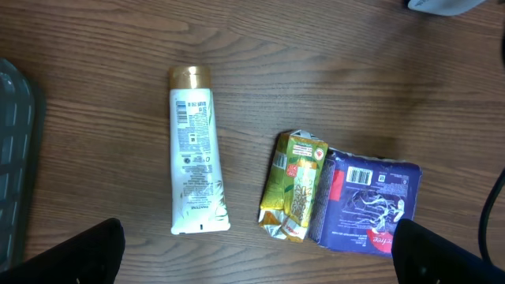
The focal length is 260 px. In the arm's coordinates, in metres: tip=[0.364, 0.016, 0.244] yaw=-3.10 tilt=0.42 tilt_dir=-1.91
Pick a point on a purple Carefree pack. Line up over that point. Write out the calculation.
Purple Carefree pack: at (368, 185)
Where the gripper would land: (222, 154)
Error right in the image: about 0.178 m
Error up in the image: about -0.034 m
Image right, in the arm's axes = (cos(yaw), sin(yaw)) = (cos(-3.10), sin(-3.10)) = (-0.999, -0.042)
Image up, in the arm's axes = (-sin(yaw), cos(yaw)) = (0.042, -0.999)
Move = error right * image right + error up * image up = 0.178 * (-0.999, -0.042) + (-0.034) * (0.042, -0.999) = (-0.179, 0.026) m
Goal = tip + move = (0.364, 0.016) + (-0.179, 0.026) = (0.185, 0.042) m
Length of the move = sqrt((-0.179)^2 + 0.026^2) = 0.181 m
Lined up before the move (within 0.02 m)? 0.181 >= 0.02, so no
